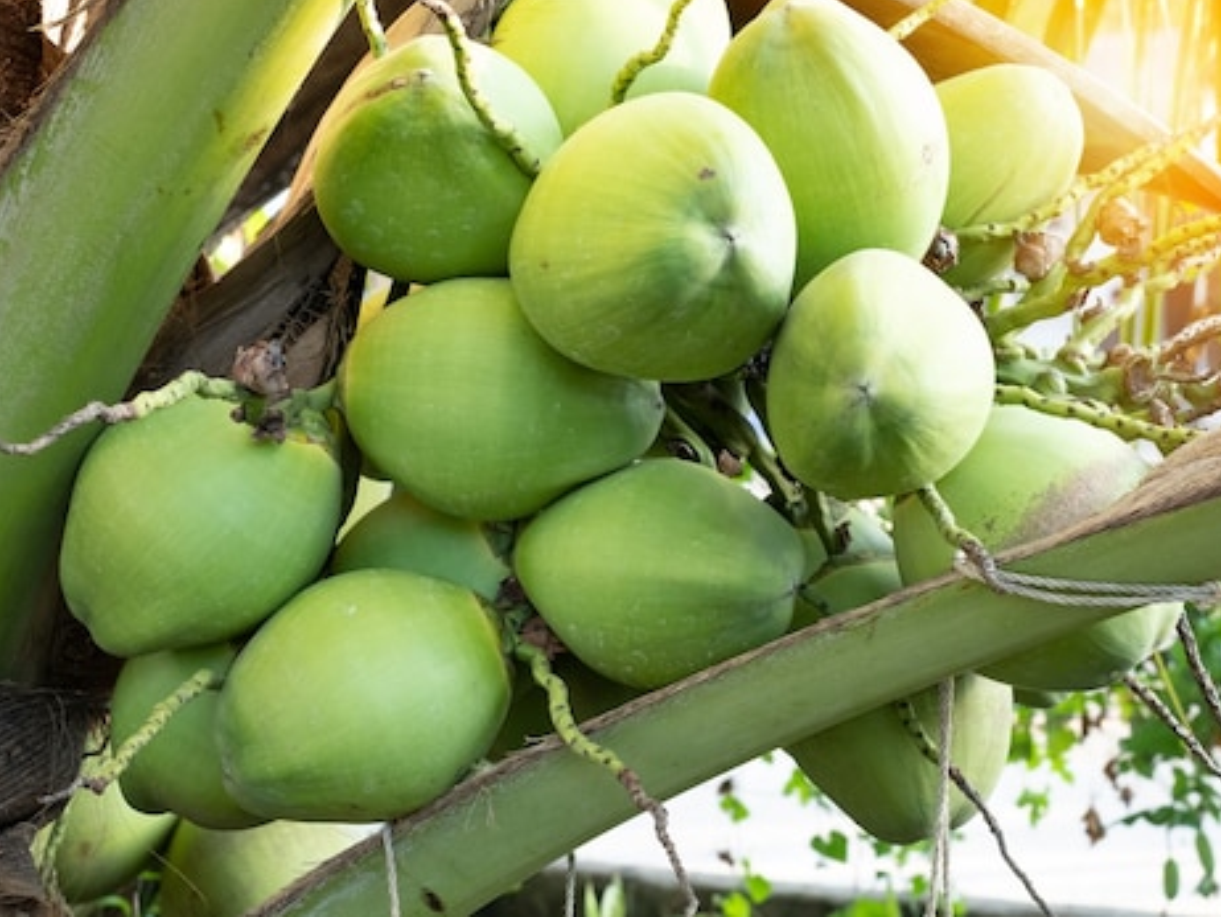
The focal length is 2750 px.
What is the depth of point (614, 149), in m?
1.779
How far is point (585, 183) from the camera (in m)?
1.781
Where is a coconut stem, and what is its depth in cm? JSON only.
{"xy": [91, 413], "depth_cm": 181.2}
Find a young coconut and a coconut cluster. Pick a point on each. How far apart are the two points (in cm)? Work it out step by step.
Young coconut: pixel (484, 403), depth ~ 185.0 cm
Coconut cluster: pixel (611, 408), depth ~ 188.0 cm
Gap across the image ~ 8.5 cm
Depth gap = 188.0 - 185.0 = 3.0 cm
Straight-line distance = sqrt(gap across the image**2 + depth gap**2) = sqrt(8.5**2 + 3.0**2) = 9.0 cm
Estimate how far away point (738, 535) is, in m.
1.856
